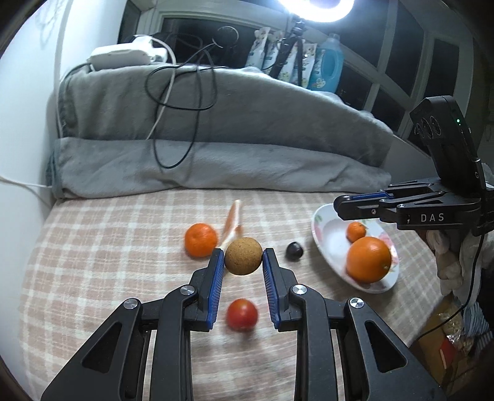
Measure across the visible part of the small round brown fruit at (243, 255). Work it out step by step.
True span ≈ 2.5 cm
Endpoints: (241, 275), (245, 237)
Span in the image = sqrt((245 - 241)^2 + (275 - 237)^2) = 38 px
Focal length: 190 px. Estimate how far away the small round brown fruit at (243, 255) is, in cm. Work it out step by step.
Distance = focal length * true span / span in the image = 190 * 2.5 / 38 = 12.5 cm
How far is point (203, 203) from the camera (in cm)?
29.5
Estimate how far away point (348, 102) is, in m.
1.12
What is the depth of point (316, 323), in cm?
5.7
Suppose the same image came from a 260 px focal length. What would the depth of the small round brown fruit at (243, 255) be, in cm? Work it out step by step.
Distance = focal length * true span / span in the image = 260 * 2.5 / 38 = 17.1 cm
